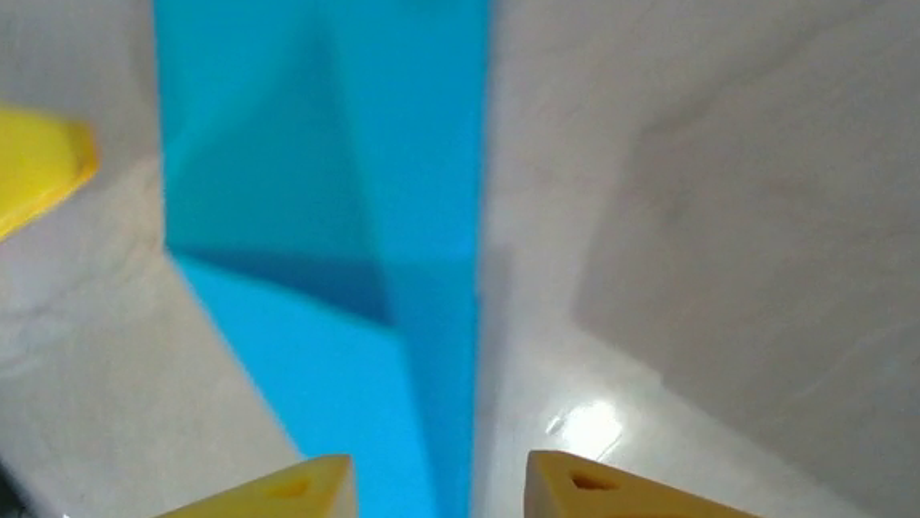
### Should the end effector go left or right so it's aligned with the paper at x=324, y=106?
Left, no doubt.

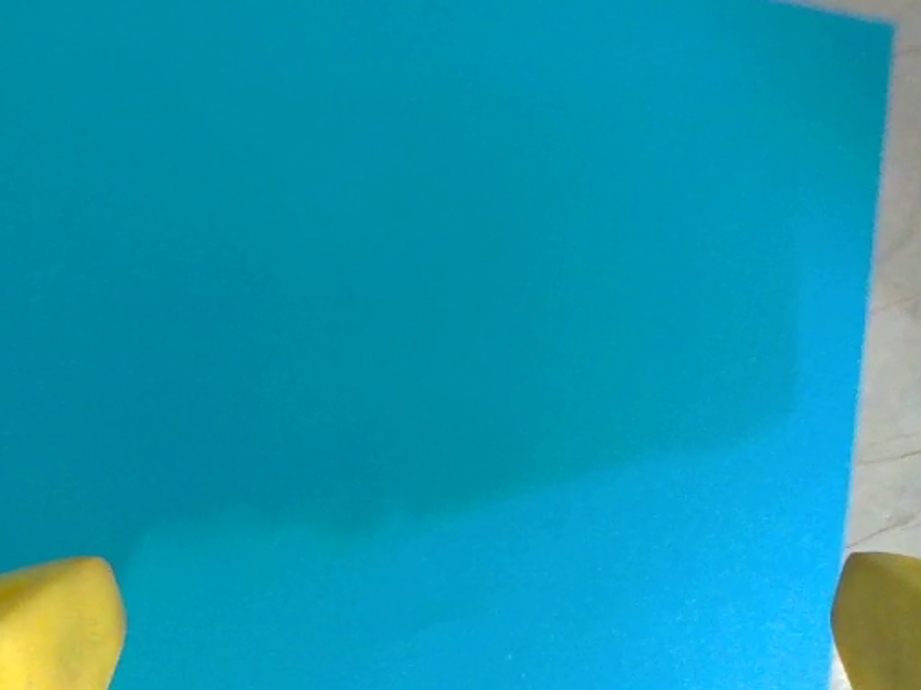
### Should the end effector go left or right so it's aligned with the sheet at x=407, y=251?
Left, no doubt.

